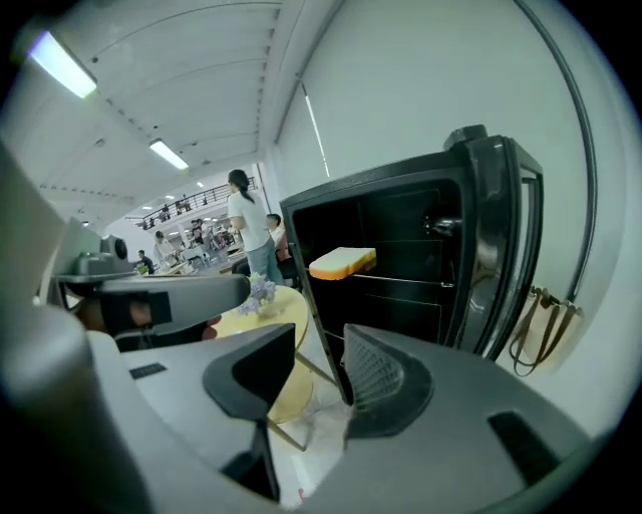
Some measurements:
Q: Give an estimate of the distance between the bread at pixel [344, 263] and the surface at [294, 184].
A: 261.3 centimetres.
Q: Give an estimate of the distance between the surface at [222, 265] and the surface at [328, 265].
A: 448.6 centimetres.
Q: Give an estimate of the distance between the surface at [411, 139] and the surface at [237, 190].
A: 136.3 centimetres.
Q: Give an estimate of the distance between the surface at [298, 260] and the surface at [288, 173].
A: 277.0 centimetres.
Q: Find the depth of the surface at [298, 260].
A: 38.3 centimetres.
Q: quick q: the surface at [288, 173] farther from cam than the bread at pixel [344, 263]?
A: Yes.
